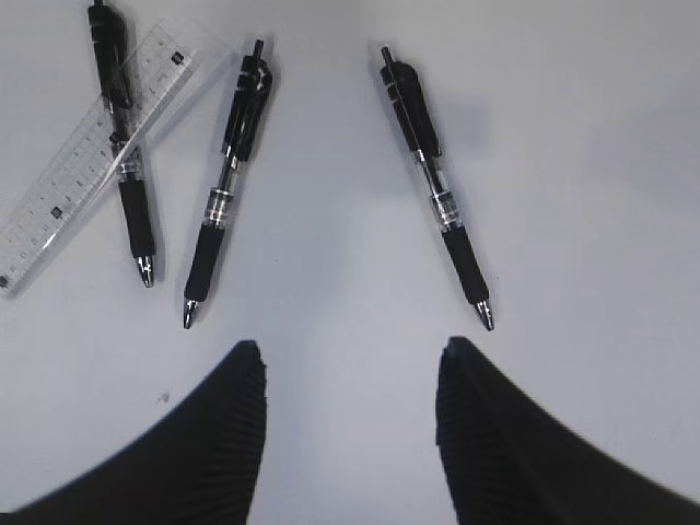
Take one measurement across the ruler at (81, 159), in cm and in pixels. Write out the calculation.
Real size ≈ 2.8 cm
Opposite edges: (64, 146), (107, 179)
Apparent size = √((107 − 64)² + (179 − 146)²) = 54 px
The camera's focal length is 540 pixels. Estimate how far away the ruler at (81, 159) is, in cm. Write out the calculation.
Depth = focal length × real size / apparent size = 540 × 2.8 / 54 = 28.0 cm
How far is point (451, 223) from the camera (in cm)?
26.2
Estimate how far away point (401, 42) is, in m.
0.263
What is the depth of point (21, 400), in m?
0.291
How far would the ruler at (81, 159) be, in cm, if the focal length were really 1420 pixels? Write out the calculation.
Depth = focal length × real size / apparent size = 1420 × 2.8 / 54 = 73.6 cm
